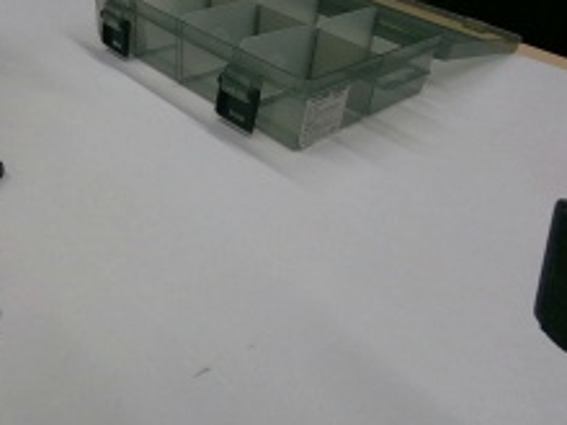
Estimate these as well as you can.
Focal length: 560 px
Work out whether the spot at (447,235) or the spot at (9,9) is the more distant one. the spot at (9,9)
Which of these two is further from the camera: the spot at (189,284), the spot at (266,86)? the spot at (266,86)
Find the distance between the spot at (300,423) and the camera. about 173 millimetres
Along the viewing direction, how far away is the spot at (189,45)? about 313 millimetres
How far back from the lens is the spot at (32,106)? about 293 millimetres
